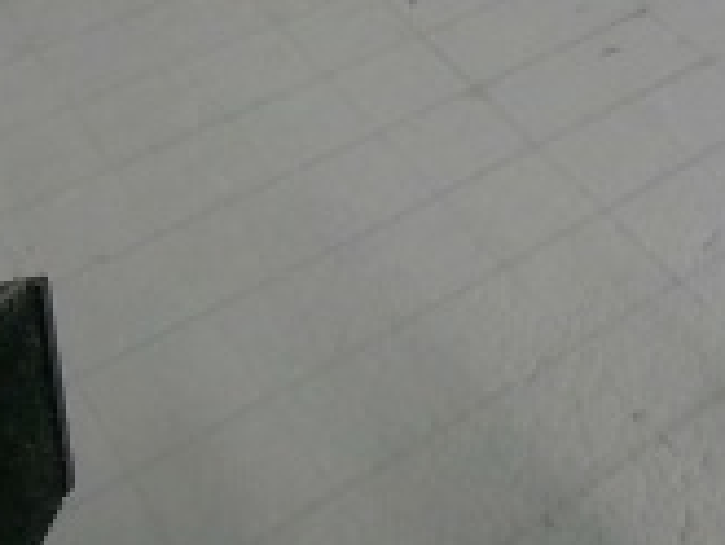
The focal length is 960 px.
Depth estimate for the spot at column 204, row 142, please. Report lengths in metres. 0.186 m
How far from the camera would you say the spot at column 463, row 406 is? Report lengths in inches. 6.0 in
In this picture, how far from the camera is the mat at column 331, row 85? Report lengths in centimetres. 19.6 cm
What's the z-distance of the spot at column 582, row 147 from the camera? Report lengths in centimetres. 18.6 cm
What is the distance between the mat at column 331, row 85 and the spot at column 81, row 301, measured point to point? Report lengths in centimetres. 6.8 cm
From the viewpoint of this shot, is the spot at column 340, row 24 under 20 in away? yes
